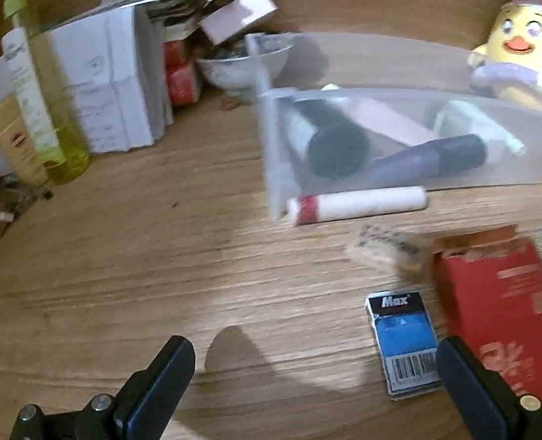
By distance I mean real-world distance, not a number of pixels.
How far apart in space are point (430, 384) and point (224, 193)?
0.539ft

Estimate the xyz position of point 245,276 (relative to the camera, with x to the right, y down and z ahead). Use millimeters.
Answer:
(-13, 29, 153)

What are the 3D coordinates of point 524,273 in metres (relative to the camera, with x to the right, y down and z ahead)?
(0.116, 0.022, 0.102)

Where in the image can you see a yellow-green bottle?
[40, 85]

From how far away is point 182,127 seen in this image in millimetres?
279

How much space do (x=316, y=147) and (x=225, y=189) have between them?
0.078 m

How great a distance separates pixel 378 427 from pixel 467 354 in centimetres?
4.8

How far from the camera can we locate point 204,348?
0.127 meters

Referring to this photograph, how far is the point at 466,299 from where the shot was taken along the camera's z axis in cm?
10.4

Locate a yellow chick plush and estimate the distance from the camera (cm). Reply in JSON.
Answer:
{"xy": [537, 55], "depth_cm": 21.7}

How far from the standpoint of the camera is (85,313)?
0.472ft

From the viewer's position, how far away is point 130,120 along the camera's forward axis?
23.5 cm

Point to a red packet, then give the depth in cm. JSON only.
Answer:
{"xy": [497, 301], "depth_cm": 10.0}

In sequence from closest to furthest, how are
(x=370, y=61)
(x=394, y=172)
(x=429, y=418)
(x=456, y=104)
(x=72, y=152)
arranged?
(x=429, y=418) → (x=456, y=104) → (x=394, y=172) → (x=72, y=152) → (x=370, y=61)

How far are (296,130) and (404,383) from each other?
0.122 m

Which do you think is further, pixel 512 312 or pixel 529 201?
pixel 529 201

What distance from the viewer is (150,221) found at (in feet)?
0.621

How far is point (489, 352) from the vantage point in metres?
0.093

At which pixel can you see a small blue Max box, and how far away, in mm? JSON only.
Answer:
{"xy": [403, 343], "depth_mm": 110}

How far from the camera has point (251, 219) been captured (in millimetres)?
181

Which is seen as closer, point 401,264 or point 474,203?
point 401,264

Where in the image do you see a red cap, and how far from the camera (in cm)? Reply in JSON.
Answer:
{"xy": [307, 209], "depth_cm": 16.5}
